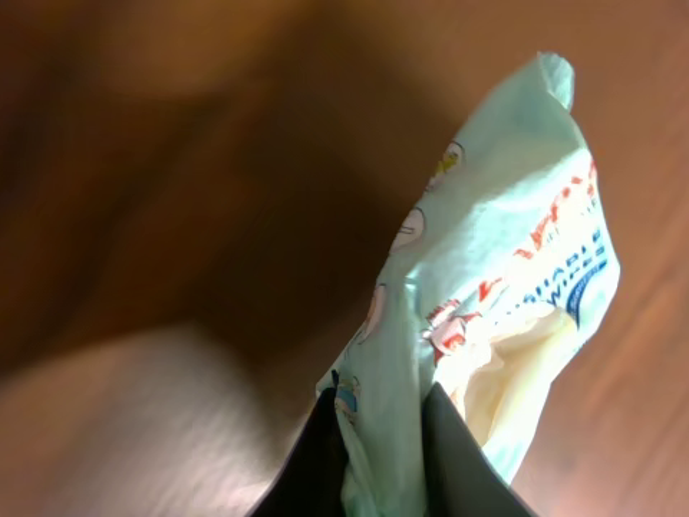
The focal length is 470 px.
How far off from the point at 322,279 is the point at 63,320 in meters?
0.062

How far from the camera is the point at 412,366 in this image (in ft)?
0.238

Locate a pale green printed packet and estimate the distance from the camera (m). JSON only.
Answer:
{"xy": [493, 287], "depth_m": 0.087}

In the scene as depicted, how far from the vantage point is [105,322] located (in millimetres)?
109

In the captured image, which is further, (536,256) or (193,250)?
(193,250)

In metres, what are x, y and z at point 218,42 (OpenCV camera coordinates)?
(-0.029, -0.051, 0.111)

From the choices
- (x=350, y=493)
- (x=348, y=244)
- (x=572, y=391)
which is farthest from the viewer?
(x=572, y=391)

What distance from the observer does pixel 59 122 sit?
99 mm

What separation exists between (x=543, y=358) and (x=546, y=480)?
0.116 meters

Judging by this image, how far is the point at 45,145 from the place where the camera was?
9.9 cm

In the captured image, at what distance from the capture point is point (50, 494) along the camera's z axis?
0.356ft

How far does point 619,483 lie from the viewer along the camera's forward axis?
217 millimetres

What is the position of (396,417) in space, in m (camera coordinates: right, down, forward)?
(0.008, 0.024, 0.069)

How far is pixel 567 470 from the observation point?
19.7cm

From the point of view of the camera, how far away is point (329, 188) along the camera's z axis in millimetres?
128

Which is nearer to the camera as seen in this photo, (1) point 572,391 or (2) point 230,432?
(2) point 230,432

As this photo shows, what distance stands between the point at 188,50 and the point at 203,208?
36mm

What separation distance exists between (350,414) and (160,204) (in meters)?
0.068
